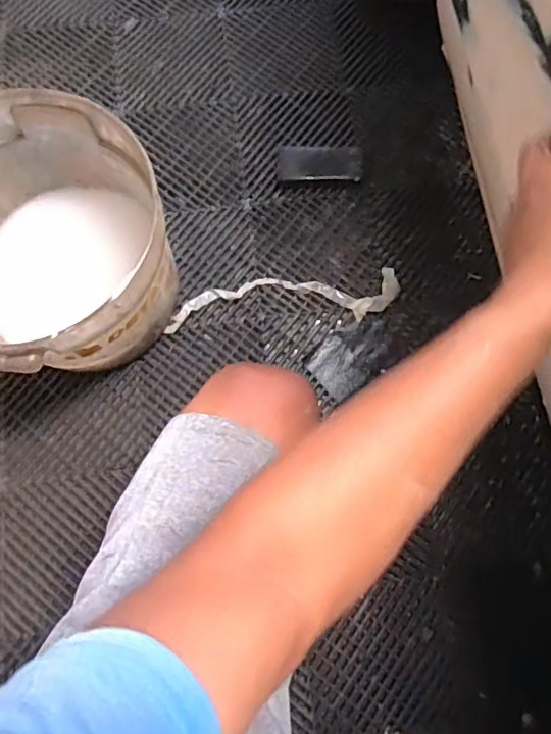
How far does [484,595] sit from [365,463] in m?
0.633

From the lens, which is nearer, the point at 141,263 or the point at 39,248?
the point at 141,263

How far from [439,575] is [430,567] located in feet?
0.053

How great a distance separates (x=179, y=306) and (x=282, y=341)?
0.171 meters

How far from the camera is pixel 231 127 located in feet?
3.202

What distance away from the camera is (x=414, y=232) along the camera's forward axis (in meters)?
0.948

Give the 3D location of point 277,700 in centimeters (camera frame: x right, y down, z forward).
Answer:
(0.3, 29.3, 56.6)

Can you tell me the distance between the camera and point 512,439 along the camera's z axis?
88.7 cm

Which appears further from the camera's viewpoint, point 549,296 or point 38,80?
point 38,80

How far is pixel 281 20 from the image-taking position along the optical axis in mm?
1018

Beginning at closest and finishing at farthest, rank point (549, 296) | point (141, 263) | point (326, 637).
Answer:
point (549, 296) → point (141, 263) → point (326, 637)

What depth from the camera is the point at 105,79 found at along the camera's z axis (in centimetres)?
99.6

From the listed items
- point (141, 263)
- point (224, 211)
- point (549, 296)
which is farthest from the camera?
point (224, 211)

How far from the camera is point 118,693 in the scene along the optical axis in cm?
23.8

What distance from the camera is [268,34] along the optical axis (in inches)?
39.90

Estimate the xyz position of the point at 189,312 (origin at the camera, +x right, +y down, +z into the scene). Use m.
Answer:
(-0.135, -0.093, 0.918)

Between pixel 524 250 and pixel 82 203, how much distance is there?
0.734 meters

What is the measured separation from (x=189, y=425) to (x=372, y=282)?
480 mm

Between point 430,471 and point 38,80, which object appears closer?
point 430,471

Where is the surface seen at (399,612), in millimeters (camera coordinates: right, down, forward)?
(174, 332, 857)

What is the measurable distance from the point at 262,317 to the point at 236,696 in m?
0.689

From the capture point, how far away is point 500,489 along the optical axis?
877 millimetres

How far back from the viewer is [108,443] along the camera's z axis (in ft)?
2.931
